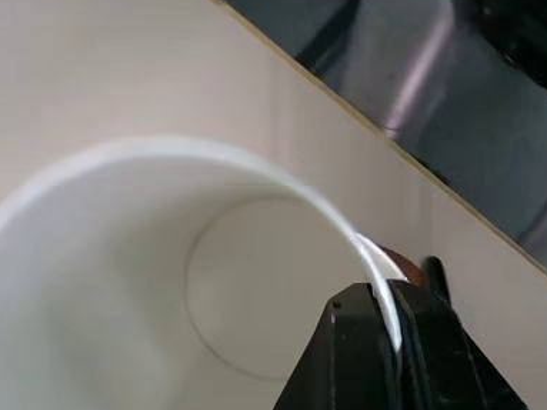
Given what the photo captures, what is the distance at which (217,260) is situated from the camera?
0.152 meters

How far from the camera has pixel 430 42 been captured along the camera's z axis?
50.6cm

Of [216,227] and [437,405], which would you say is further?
[216,227]

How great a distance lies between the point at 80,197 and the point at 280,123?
224 millimetres

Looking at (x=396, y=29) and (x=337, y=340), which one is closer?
(x=337, y=340)

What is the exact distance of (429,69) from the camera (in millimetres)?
535

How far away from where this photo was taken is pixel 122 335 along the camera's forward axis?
0.128 meters

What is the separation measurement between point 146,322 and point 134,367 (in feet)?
0.038

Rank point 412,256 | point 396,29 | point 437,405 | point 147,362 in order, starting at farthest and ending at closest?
point 396,29, point 412,256, point 147,362, point 437,405

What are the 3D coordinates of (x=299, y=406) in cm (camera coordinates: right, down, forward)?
(0.3, 2.3, 6.3)

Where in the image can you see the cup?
(117, 356)

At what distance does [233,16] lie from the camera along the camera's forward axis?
1.096 ft

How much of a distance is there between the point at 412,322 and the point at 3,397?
68mm

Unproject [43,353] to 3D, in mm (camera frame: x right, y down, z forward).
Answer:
(-42, 27, 104)

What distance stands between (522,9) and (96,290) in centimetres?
42.2

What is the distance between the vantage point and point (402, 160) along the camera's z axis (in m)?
0.289

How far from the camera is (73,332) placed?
0.112 meters

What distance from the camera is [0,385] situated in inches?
3.64
